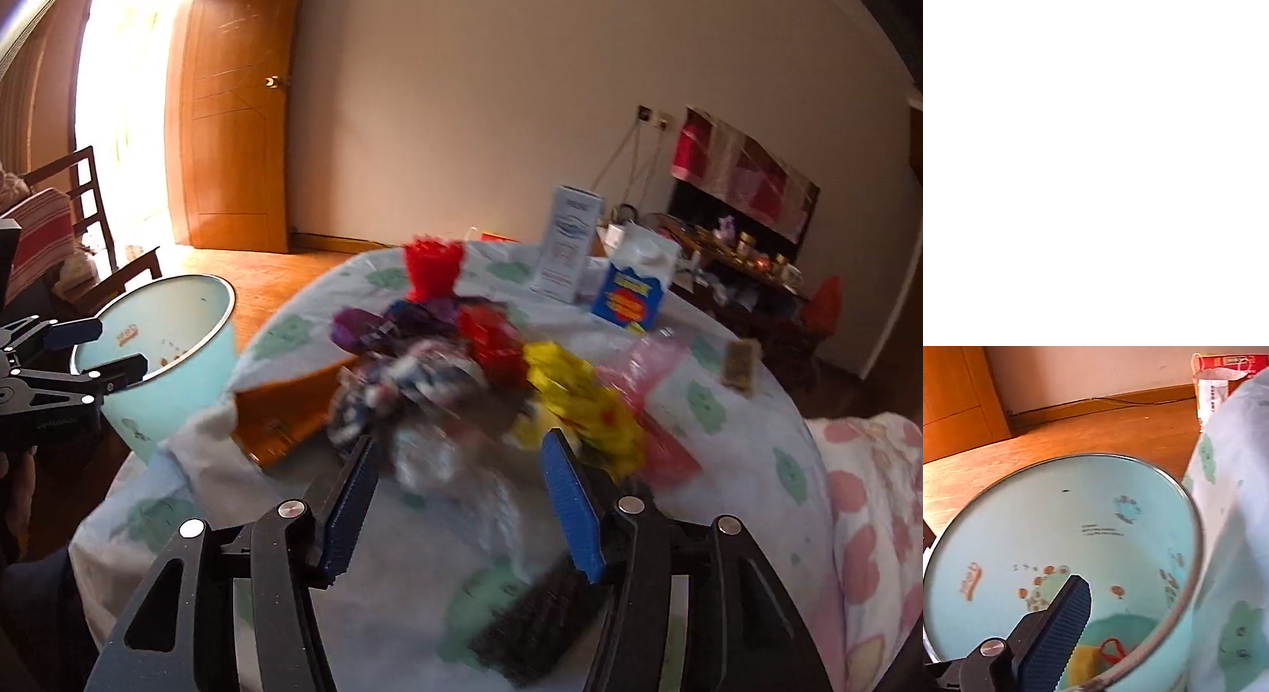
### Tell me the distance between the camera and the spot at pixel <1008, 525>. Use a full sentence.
Looking through the camera, the spot at pixel <1008, 525> is about 0.33 meters away.

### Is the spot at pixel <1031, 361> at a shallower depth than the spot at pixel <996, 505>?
no

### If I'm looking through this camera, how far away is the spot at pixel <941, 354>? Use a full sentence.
The spot at pixel <941, 354> has a depth from the camera of 1.50 meters.

